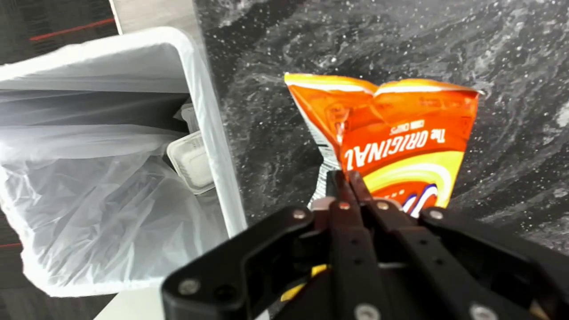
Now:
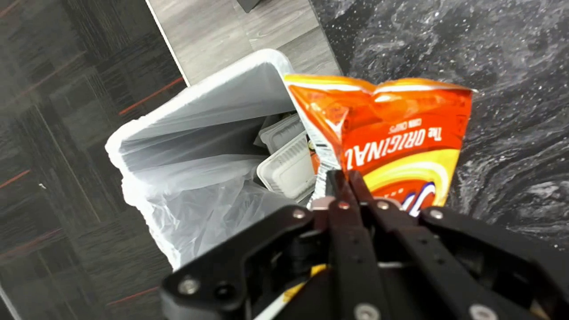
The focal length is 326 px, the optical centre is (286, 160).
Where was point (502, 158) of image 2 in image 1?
hidden
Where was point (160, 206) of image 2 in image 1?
[18, 174]
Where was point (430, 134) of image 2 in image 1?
moved
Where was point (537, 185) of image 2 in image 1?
hidden
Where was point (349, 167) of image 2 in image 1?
moved
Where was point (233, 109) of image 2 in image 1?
[141, 79]
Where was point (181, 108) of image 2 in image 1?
[57, 67]
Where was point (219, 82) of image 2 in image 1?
[108, 51]
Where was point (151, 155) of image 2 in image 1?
[20, 111]
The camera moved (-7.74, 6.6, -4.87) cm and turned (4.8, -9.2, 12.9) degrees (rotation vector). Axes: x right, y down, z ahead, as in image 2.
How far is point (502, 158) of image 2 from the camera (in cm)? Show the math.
In image 1: hidden, so can't triangulate
Depth by eye ≈ 30.8 cm
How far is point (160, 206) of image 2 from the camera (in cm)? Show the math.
In image 1: (18, 174)
Lens distortion: small
Without the rotation = (18, 174) rotated by (-4.8, 9.2, -12.9) degrees = (104, 247)
Shift in x = 104 - 160 = -56 px
Pixels from centre = 104 - 286 = -182 px
Depth = (focal length × move right - pixels from centre × move ahead) / shift = (326 × (-7.74) - (-182) × (-4.87)) / (-56) = (-2523.24 - 886.34) / (-56) = -3409.58 / (-56) = 60.9 cm
